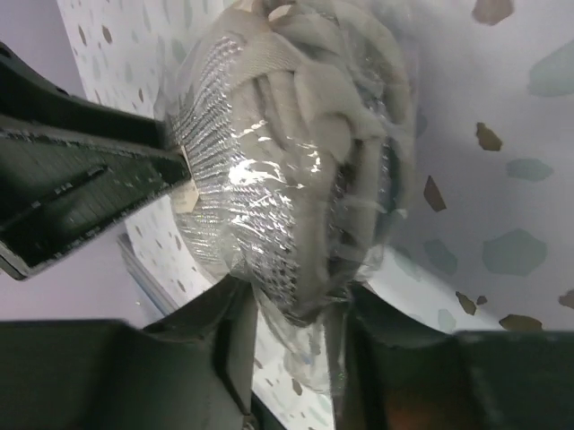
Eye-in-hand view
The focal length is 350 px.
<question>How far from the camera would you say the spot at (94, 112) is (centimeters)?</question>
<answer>~18.5 centimeters</answer>
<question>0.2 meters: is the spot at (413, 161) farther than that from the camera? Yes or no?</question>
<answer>No</answer>
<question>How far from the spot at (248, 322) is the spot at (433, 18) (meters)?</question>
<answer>~0.108 meters</answer>
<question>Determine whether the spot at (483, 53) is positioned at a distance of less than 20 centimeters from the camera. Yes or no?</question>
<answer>Yes</answer>
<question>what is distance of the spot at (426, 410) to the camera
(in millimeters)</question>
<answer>~39 millimeters</answer>
